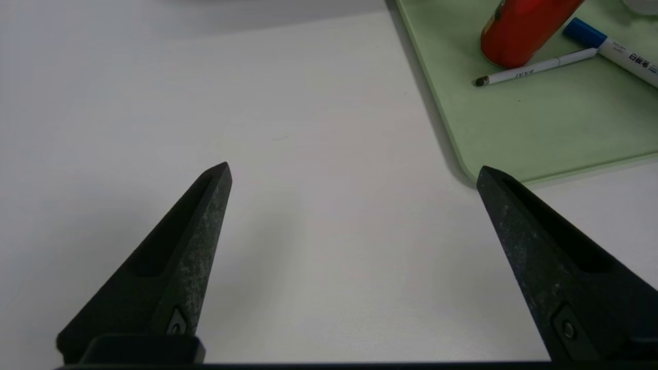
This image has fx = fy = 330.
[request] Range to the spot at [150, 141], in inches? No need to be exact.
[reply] I'd estimate 12 in.
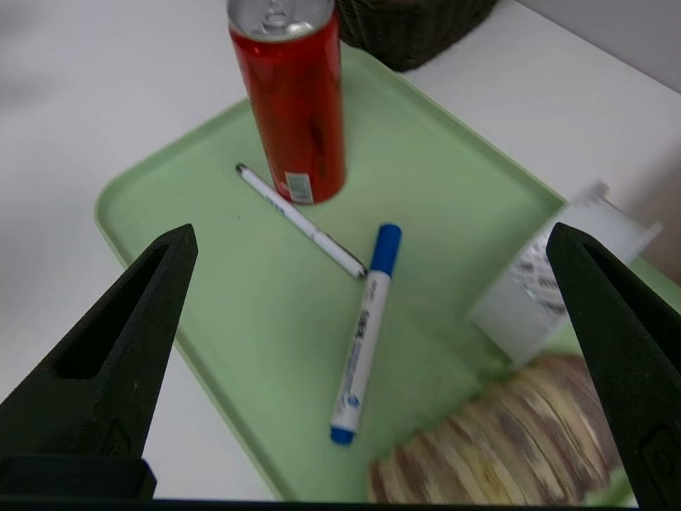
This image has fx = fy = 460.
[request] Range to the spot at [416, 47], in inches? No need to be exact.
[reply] I'd estimate 15 in.
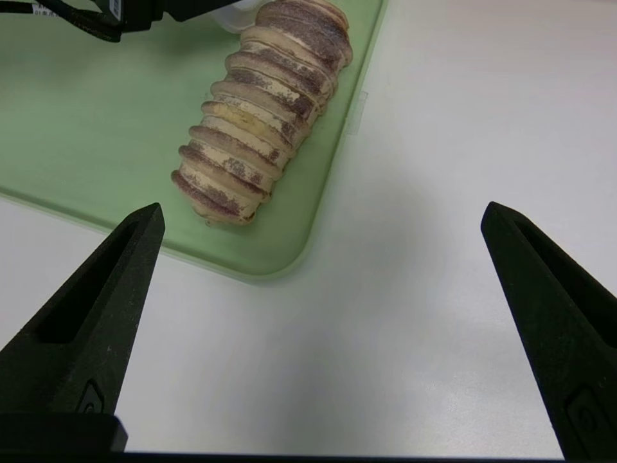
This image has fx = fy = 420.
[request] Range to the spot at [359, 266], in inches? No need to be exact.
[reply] I'd estimate 10 in.
